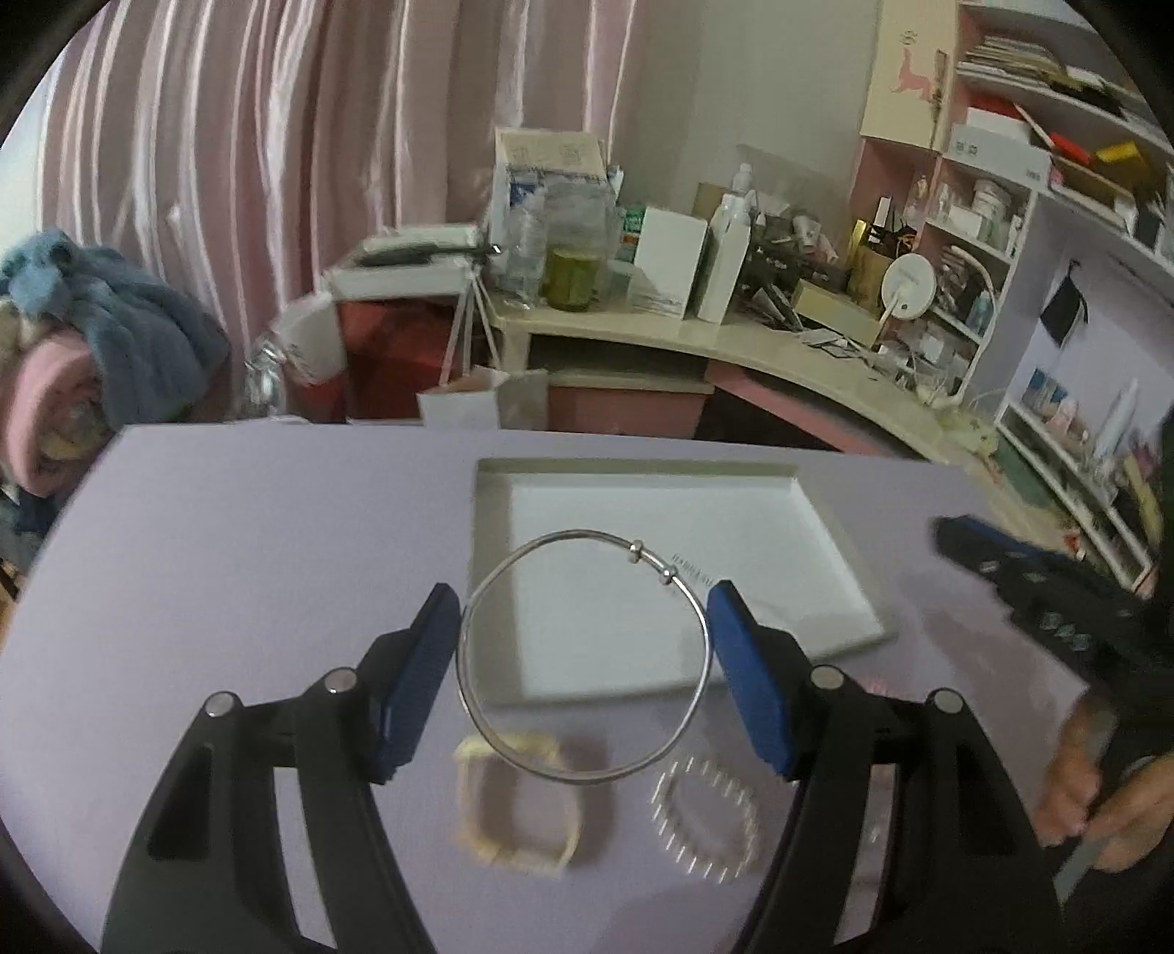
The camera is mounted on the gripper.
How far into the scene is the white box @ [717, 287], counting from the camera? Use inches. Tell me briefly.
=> 29.5 inches from the camera.
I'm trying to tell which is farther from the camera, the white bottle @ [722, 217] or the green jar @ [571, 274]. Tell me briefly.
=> The white bottle, by depth.
